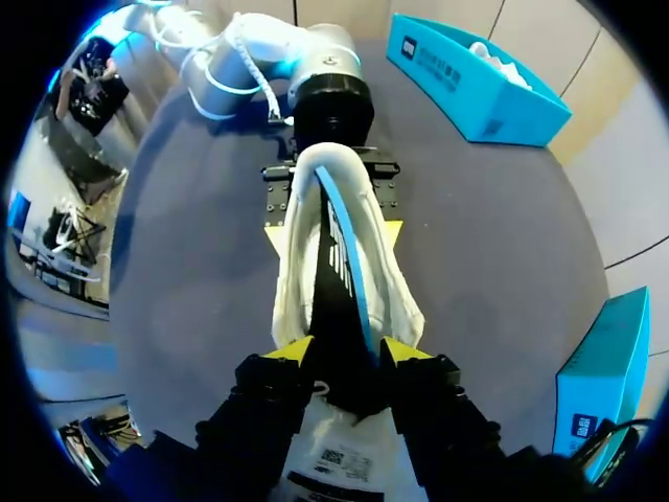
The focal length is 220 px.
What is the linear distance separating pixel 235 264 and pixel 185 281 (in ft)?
0.242

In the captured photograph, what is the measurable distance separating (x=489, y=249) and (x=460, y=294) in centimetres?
7.6

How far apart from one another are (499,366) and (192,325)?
1.175 ft

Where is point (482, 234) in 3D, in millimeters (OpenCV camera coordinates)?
(169, -28, 242)

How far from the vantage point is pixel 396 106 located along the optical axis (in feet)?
1.015

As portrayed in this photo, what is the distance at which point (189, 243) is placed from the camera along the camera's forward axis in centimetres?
22.0

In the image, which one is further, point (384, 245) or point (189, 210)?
point (189, 210)

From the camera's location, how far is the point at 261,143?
0.268 meters

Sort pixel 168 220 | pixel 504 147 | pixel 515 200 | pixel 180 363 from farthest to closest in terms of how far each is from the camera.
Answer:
pixel 504 147
pixel 515 200
pixel 168 220
pixel 180 363

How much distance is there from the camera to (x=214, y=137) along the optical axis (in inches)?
10.79

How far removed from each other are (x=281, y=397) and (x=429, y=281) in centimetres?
19.2

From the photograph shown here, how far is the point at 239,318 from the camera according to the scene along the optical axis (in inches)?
7.87

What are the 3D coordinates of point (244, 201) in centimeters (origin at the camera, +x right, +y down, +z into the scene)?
(-12.7, -6.8, 23.9)

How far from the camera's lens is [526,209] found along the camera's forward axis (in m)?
0.262

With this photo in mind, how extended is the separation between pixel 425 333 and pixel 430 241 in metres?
0.101

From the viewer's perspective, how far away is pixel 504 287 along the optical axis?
0.732ft

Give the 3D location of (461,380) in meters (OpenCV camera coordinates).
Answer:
(0.122, 0.134, 0.190)

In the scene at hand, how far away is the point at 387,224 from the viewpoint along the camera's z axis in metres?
0.192

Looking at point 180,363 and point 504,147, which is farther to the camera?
point 504,147

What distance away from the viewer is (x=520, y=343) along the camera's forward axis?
0.202 metres

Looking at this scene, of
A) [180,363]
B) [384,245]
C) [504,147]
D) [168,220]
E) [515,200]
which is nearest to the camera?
[384,245]

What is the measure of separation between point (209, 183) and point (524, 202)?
0.477m

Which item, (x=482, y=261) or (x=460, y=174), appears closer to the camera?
(x=482, y=261)
